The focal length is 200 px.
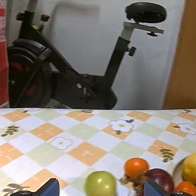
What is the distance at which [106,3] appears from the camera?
1.22 metres

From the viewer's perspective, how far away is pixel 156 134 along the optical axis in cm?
45.5

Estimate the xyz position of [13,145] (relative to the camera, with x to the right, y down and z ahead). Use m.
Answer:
(-0.168, 0.088, 0.368)

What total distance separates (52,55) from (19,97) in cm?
36.1

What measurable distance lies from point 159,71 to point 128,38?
408 mm

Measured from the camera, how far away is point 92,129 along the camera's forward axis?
0.45 m

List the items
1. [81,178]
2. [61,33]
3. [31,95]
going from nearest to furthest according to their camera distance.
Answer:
[81,178]
[31,95]
[61,33]

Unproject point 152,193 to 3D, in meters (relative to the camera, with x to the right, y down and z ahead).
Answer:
(0.035, 0.060, 0.116)

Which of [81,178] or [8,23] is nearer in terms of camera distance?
[81,178]

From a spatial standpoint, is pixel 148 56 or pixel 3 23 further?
pixel 148 56

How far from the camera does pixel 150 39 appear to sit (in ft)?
4.06

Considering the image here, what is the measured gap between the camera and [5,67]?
42.94 inches

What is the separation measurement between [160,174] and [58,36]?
1.31 metres

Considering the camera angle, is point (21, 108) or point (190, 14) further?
point (190, 14)

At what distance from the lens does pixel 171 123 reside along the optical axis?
0.51 metres

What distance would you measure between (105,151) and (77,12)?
3.781 ft

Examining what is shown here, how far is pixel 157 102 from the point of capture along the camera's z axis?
4.510 feet

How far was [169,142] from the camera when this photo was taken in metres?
0.43

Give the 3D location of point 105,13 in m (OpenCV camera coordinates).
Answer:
(0.045, -0.553, 1.244)

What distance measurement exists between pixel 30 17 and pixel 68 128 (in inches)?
35.75

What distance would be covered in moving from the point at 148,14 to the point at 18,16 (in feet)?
2.43

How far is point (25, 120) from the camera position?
0.46 metres

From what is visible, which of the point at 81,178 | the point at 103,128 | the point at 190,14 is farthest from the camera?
the point at 190,14
